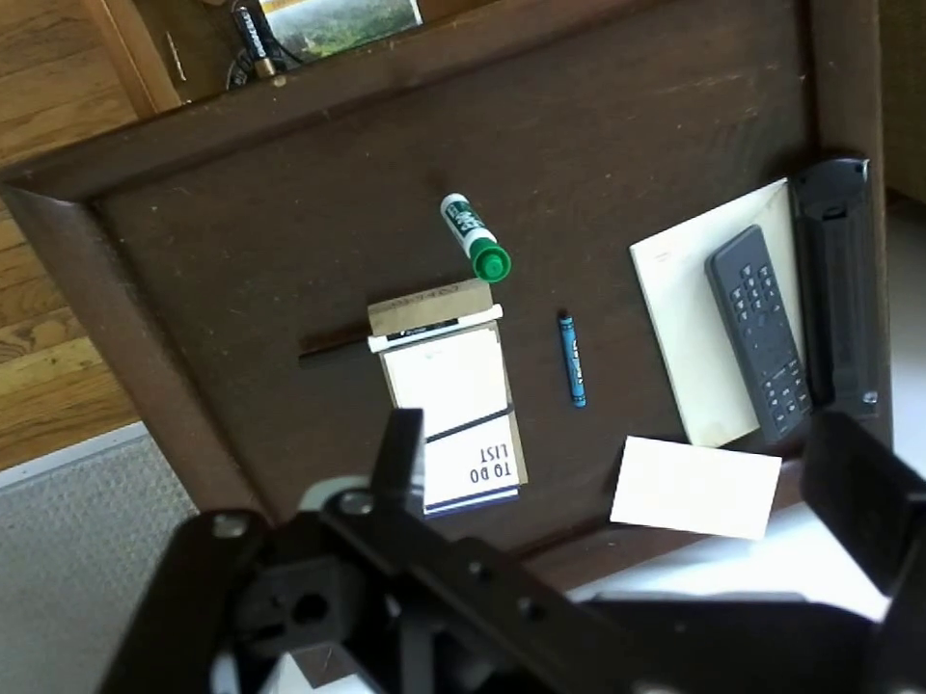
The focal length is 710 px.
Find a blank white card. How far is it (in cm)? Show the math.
Pixel: (694, 486)
Edges: (618, 478), (772, 500)
Apparent size = √((772 − 618)² + (500 − 478)²) = 156 px
Real size ≈ 13.0 cm
Depth = focal length × real size ÷ apparent size = 710 × 13.0 ÷ 156 = 59.2 cm
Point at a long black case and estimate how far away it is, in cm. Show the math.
Pixel: (834, 290)
Edges: (803, 306), (883, 298)
Apparent size = √((883 − 803)² + (306 − 298)²) = 80 px
Real size ≈ 5.3 cm
Depth = focal length × real size ÷ apparent size = 710 × 5.3 ÷ 80 = 47.0 cm
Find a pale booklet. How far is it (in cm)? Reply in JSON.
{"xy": [680, 309], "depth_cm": 50.3}
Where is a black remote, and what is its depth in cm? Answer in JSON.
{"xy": [757, 329], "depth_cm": 48.9}
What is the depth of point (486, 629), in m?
0.081
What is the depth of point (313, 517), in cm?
11.5
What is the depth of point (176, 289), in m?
0.437
